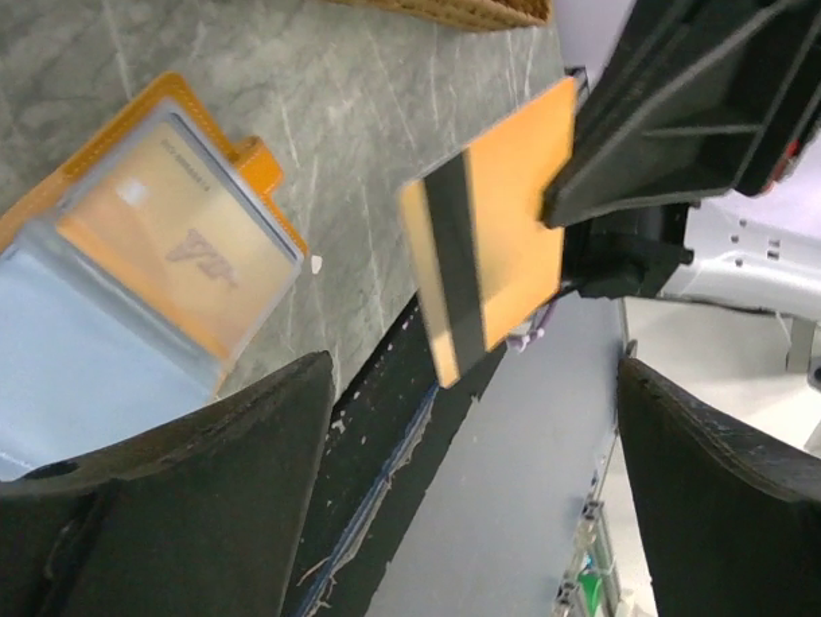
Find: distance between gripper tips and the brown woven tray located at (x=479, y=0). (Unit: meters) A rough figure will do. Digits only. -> 0.25
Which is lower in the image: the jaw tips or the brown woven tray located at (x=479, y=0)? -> the jaw tips
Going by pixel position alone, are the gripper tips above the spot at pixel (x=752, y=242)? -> no
